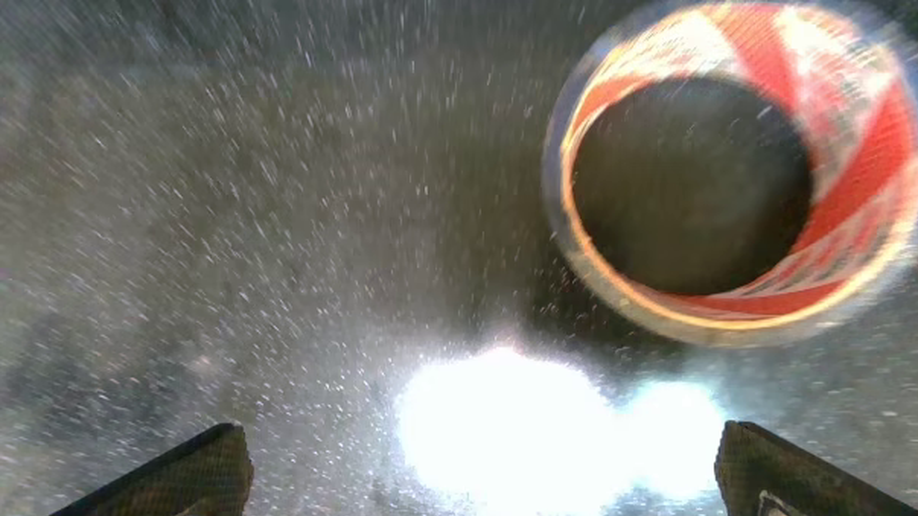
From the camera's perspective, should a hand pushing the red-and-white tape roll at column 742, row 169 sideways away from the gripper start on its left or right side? Left.
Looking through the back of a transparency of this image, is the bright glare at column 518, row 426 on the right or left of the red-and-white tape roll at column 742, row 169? Right.
